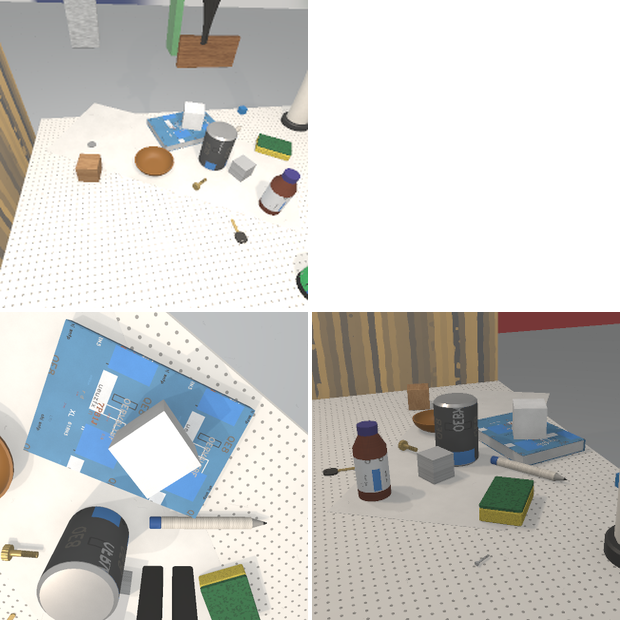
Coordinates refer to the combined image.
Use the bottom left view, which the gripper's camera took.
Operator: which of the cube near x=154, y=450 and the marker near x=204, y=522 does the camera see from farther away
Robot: Farther: the marker
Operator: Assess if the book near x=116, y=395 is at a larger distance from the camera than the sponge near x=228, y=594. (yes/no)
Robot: no
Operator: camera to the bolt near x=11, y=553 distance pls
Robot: Around 0.396 m.
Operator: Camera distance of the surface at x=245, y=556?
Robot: It's roughly 0.409 m from the lens.
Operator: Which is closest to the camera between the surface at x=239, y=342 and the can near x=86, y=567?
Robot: I'd say the can near x=86, y=567.
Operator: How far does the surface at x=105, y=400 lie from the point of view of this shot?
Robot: Around 0.320 m.
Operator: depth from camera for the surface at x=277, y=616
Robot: Its depth is about 0.444 m.
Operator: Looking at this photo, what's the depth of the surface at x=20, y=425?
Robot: I'd say 0.353 m.
